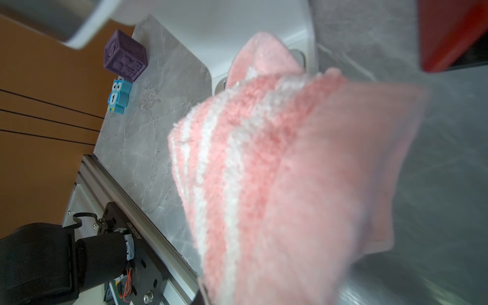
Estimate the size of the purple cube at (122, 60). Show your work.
True size ≈ 7.4 cm
Edges: (114, 73), (136, 41)
Size in the image = √((136 − 114)² + (73 − 41)²) = 39 px
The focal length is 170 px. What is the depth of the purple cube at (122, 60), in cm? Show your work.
Depth = focal length × true size ÷ size in the image = 170 × 7.4 ÷ 39 = 32.3 cm
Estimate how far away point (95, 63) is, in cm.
42.1
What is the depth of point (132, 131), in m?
0.344
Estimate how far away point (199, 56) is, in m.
0.188
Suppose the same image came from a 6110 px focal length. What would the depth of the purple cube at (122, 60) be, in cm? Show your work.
Depth = focal length × true size ÷ size in the image = 6110 × 7.4 ÷ 39 = 1159.3 cm
